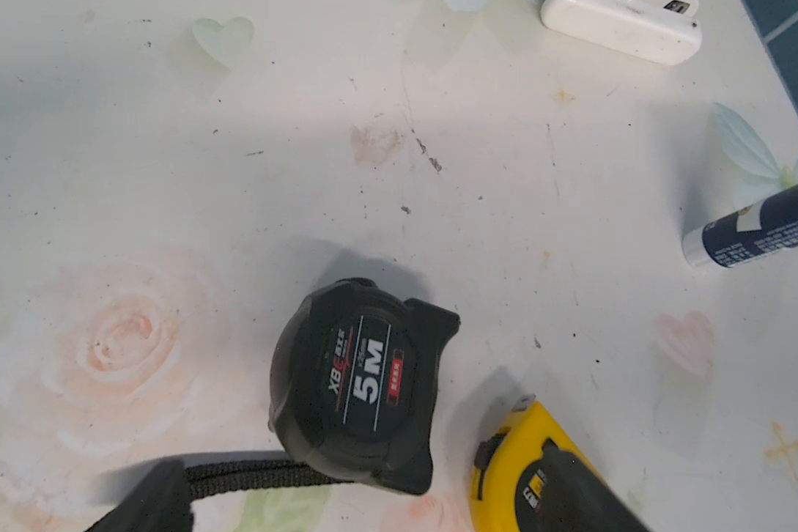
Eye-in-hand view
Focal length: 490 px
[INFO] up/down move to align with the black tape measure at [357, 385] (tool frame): down: 6 centimeters
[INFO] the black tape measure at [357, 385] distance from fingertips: 9 centimeters
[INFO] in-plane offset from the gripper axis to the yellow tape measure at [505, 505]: right: 6 centimeters / down: 10 centimeters
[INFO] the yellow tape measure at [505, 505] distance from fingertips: 13 centimeters
